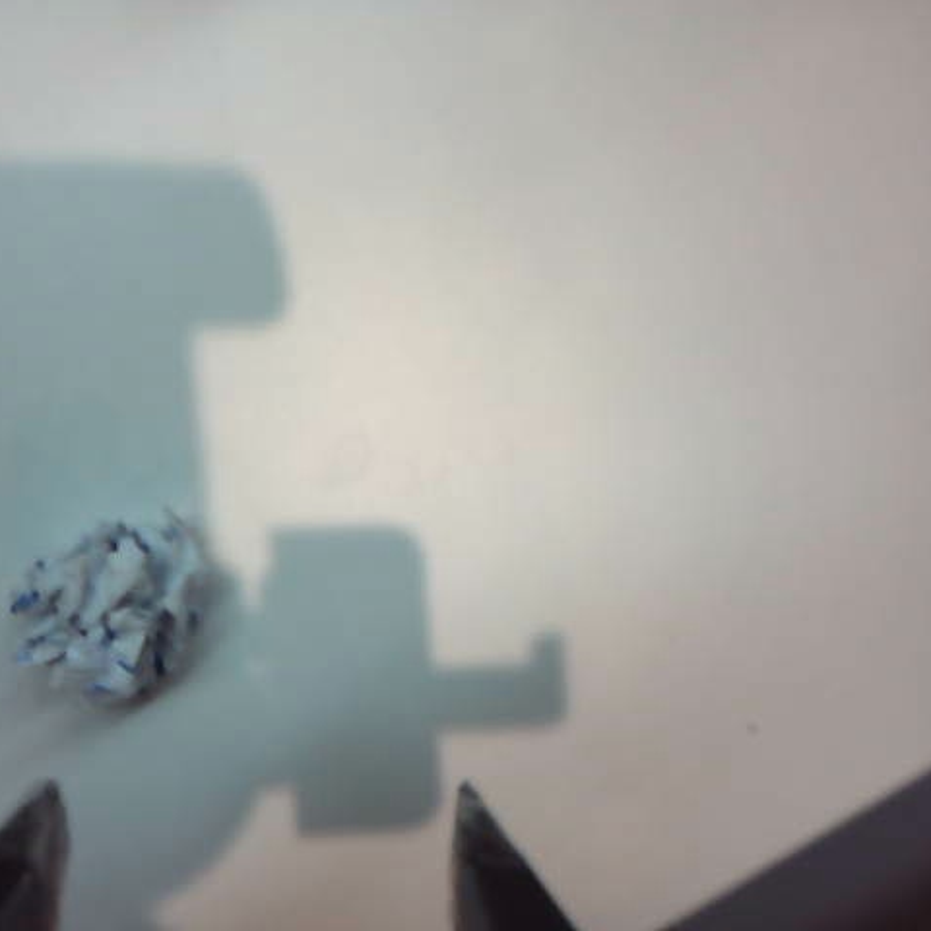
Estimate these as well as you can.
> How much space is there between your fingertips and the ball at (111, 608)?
7.0 centimeters
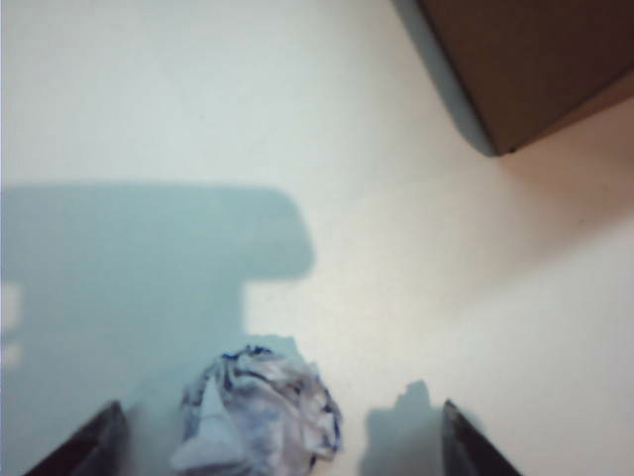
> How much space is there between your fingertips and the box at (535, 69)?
9.1 centimeters
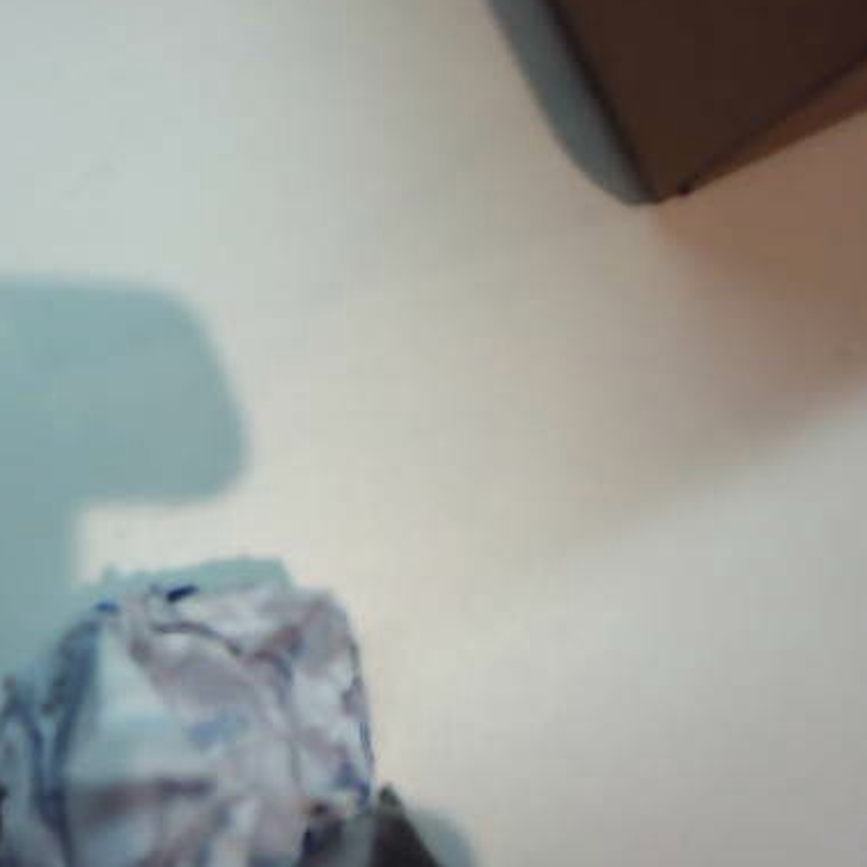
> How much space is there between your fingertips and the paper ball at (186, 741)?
0.8 centimeters
